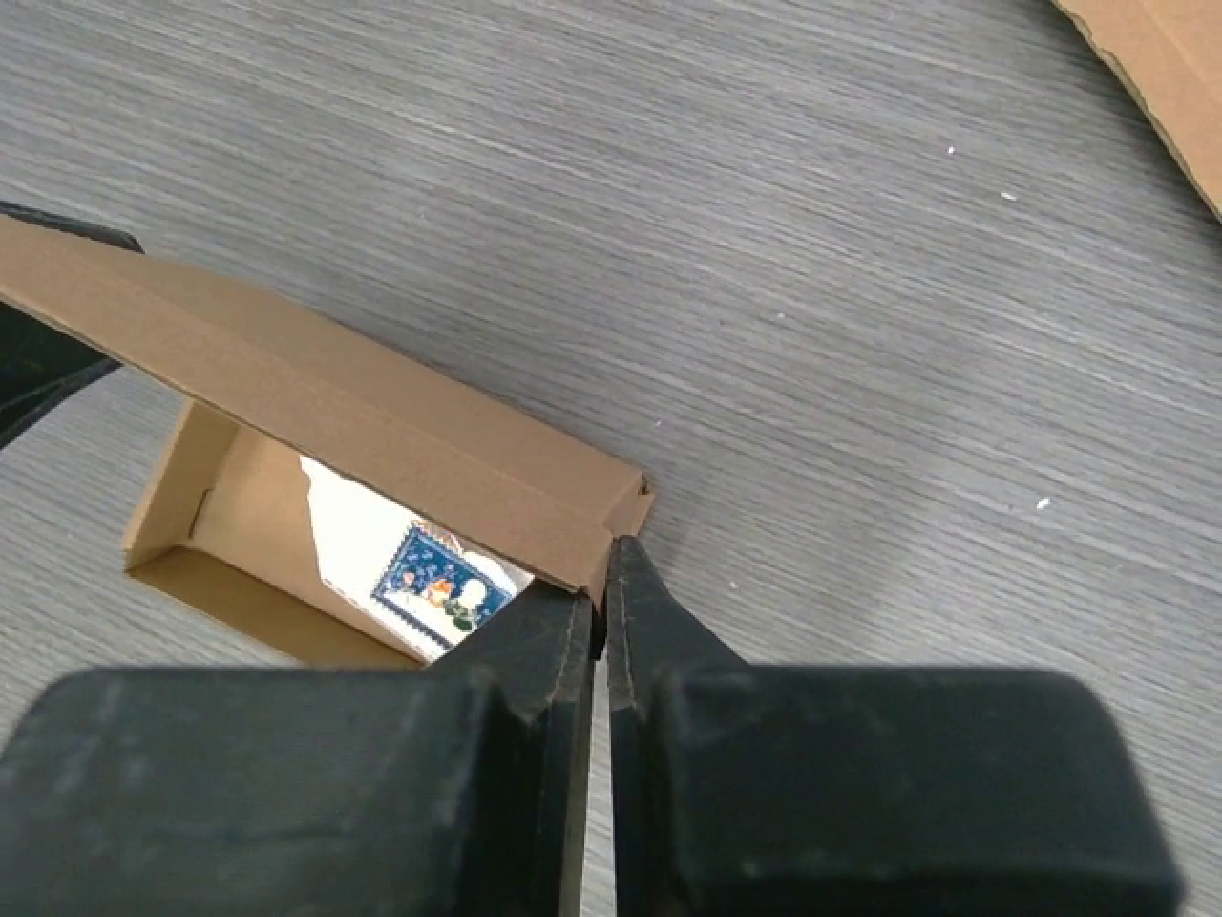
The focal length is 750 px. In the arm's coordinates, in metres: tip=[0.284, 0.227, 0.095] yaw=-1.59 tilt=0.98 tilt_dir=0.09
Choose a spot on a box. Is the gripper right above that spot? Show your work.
Box: at (277, 383)
Going straight down, the gripper lands at: (645, 543)
Error right in the image: about -0.049 m
Error up in the image: about 0.028 m
Image right, in the arm's axes = (cos(yaw), sin(yaw)) = (cos(-1.59), sin(-1.59)) = (-0.019, -1.000)
Image up, in the arm's axes = (-sin(yaw), cos(yaw)) = (1.000, -0.019)
Move = error right * image right + error up * image up = -0.049 * (-0.019, -1.000) + 0.028 * (1.000, -0.019) = (0.029, 0.048) m
Target = tip + move = (0.284, 0.227) + (0.029, 0.048) = (0.313, 0.275) m
Distance to move = sqrt(0.029^2 + 0.048^2) = 0.056 m
Lined up (within 0.02 m)? 0.056 >= 0.02, so no
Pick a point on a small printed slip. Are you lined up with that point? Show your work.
Small printed slip: at (430, 587)
Going straight down, the gripper lands at: (645, 543)
Error right in the image: about -0.064 m
Error up in the image: about -0.013 m
Image right, in the arm's axes = (cos(yaw), sin(yaw)) = (cos(-1.59), sin(-1.59)) = (-0.019, -1.000)
Image up, in the arm's axes = (-sin(yaw), cos(yaw)) = (1.000, -0.019)
Move = error right * image right + error up * image up = -0.064 * (-0.019, -1.000) + (-0.013) * (1.000, -0.019) = (-0.012, 0.064) m
Target = tip + move = (0.284, 0.227) + (-0.012, 0.064) = (0.272, 0.291) m
Distance to move = sqrt((-0.012)^2 + 0.064^2) = 0.065 m
Lined up (within 0.02 m)? 0.065 >= 0.02, so no
